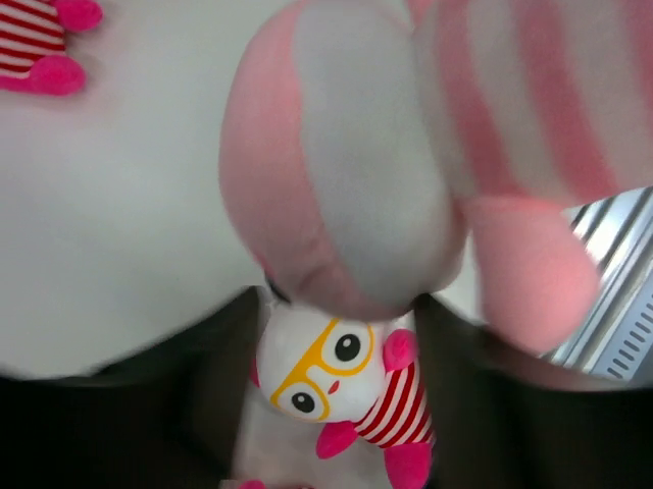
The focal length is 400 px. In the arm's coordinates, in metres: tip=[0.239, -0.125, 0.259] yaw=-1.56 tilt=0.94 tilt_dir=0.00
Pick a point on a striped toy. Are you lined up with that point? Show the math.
Striped toy: at (35, 63)
Spot straight below the gripper: (334, 296)
Offset right in the picture: about -0.261 m
Offset up in the picture: about 0.193 m
Picture right, in the arm's axes = (cos(yaw), sin(yaw)) = (cos(-1.56), sin(-1.56)) = (0.011, -1.000)
Picture up, in the arm's axes = (-sin(yaw), cos(yaw)) = (1.000, 0.011)
Move = offset right * picture right + offset up * picture up = -0.261 * (0.011, -1.000) + 0.193 * (1.000, 0.011) = (0.190, 0.263) m
New position = tip + move = (0.239, -0.125) + (0.190, 0.263) = (0.429, 0.138) m
Distance to move = sqrt(0.190^2 + 0.263^2) = 0.324 m
Lined up (within 0.02 m)? 0.324 >= 0.02, so no
